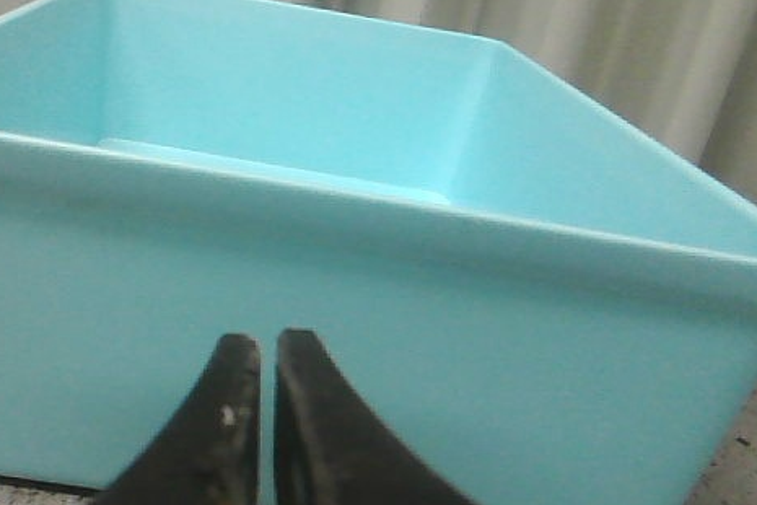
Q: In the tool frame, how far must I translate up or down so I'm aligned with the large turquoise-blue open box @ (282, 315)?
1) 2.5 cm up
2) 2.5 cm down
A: 2) 2.5 cm down
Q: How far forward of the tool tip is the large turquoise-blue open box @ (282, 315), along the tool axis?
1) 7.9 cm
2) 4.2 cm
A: 1) 7.9 cm
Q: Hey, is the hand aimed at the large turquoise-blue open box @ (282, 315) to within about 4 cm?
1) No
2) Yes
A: 2) Yes
